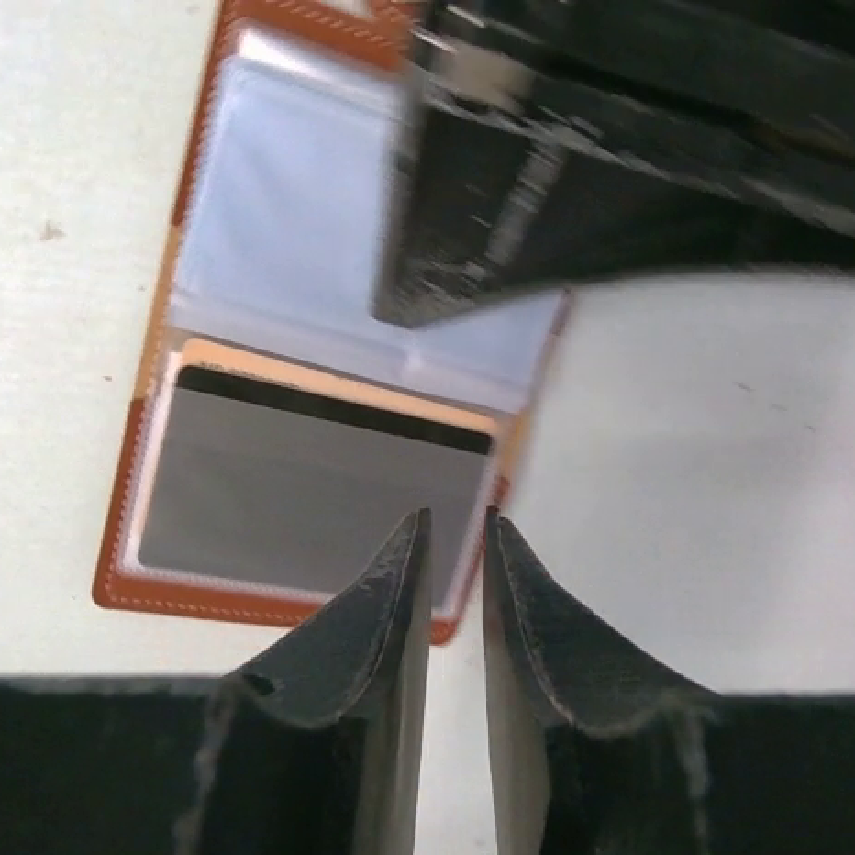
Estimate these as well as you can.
The distance separating the card holder at 323,421 from the fingertips is 6.9 cm.
